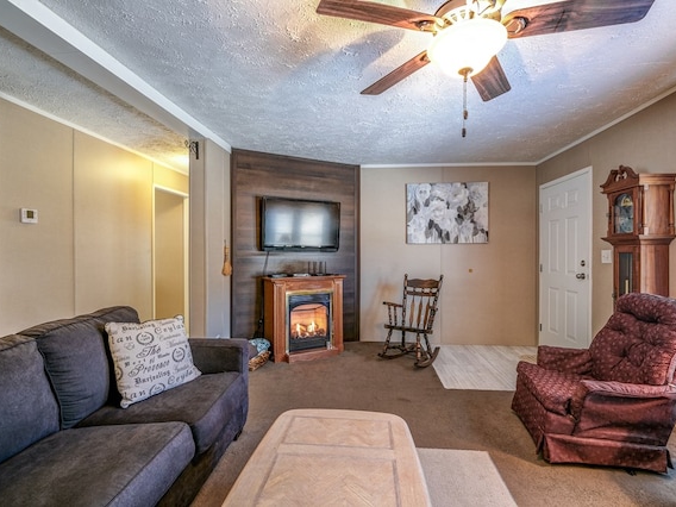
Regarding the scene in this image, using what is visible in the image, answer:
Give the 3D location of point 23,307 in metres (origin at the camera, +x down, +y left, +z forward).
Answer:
(0.46, 2.65, 2.77)

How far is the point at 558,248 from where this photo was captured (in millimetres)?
3685

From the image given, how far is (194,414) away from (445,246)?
11.9 feet

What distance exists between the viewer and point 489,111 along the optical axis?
105 inches

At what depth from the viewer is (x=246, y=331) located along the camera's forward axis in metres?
3.85

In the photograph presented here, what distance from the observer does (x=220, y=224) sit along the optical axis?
3.59 m

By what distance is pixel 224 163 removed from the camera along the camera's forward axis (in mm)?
3657

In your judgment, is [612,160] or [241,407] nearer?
[241,407]

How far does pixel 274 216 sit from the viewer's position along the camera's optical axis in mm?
3888

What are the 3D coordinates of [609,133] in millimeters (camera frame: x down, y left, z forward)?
(-1113, -2532, 2914)

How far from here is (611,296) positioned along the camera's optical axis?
2924 millimetres

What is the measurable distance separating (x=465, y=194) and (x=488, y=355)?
208cm

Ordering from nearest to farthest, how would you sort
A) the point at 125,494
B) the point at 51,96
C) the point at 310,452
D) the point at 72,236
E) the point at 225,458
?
the point at 125,494, the point at 310,452, the point at 225,458, the point at 51,96, the point at 72,236

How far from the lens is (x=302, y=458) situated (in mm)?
1269

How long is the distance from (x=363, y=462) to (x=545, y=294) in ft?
12.2

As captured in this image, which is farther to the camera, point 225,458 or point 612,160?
point 612,160

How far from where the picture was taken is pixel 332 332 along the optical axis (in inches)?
153

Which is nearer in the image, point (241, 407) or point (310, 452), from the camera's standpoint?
point (310, 452)

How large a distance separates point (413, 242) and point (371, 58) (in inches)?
109

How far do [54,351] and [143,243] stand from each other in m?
2.95

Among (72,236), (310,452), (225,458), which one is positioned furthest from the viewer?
(72,236)

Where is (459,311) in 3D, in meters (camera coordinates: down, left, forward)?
(0.78, -1.66, 4.31)

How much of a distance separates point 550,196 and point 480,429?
300 cm
